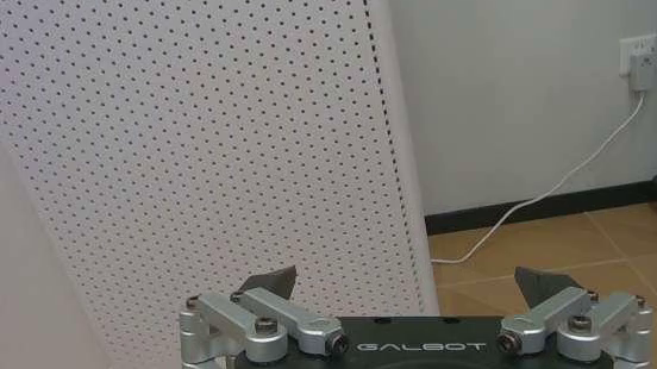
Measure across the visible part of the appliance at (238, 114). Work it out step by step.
Physical span ≈ 52.5 cm
Edge pixels: (9, 153), (400, 88)
Span in pixels = √((400 − 9)² + (153 − 88)²) = 396 px
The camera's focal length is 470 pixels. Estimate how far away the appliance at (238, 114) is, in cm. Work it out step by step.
Depth = focal length × physical span / span in pixels = 470 × 52.5 / 396 = 62.3 cm
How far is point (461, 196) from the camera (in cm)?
122.6
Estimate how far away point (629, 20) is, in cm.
105.6
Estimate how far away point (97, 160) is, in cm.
62.1
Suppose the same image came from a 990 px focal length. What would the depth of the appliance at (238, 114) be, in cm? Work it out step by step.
Depth = focal length × physical span / span in pixels = 990 × 52.5 / 396 = 131.2 cm
